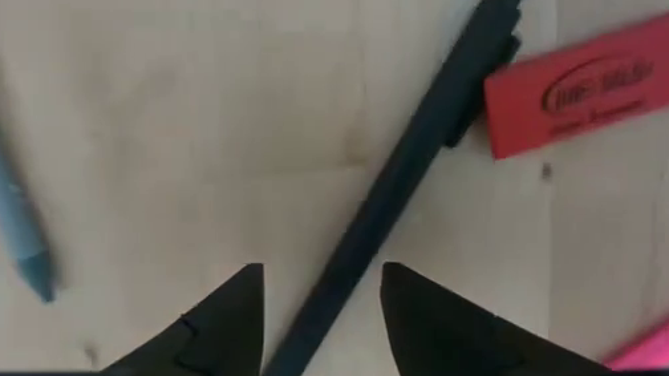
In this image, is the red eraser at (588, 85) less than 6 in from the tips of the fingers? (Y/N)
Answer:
Y
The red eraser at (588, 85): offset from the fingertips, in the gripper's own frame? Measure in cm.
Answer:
right: 6.1 cm / up: 4.9 cm / forward: 0.8 cm
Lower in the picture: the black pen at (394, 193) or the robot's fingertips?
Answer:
the robot's fingertips
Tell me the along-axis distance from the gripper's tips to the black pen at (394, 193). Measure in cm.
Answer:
0.9 cm
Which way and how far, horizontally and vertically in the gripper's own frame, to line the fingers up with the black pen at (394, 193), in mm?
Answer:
right: 18 mm / up: 22 mm
